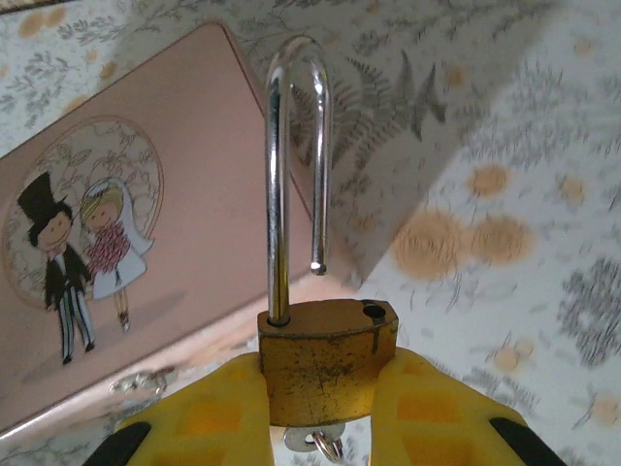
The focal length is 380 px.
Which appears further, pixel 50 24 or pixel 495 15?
pixel 50 24

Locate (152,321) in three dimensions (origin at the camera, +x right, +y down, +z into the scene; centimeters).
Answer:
(-7.7, 4.3, 18.1)

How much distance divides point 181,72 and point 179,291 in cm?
13.2

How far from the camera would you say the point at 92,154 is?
22.8 centimetres

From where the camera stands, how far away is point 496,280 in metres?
0.22

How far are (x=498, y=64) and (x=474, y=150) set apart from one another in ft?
0.22

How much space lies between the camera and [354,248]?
0.25 meters

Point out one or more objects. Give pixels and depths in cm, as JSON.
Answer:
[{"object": "padlock", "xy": [325, 361], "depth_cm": 8.3}]

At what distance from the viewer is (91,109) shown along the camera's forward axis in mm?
240

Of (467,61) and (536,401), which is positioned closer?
(536,401)

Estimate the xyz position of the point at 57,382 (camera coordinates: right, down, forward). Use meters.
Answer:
(-0.129, 0.075, 0.189)

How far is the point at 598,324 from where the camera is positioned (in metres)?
0.20

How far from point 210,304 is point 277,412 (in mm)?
96

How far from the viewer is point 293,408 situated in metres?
0.09

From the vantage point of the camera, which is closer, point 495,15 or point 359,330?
point 359,330

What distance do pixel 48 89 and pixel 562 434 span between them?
535mm

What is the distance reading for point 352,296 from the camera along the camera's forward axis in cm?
24.1

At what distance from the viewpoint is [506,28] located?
0.26 meters
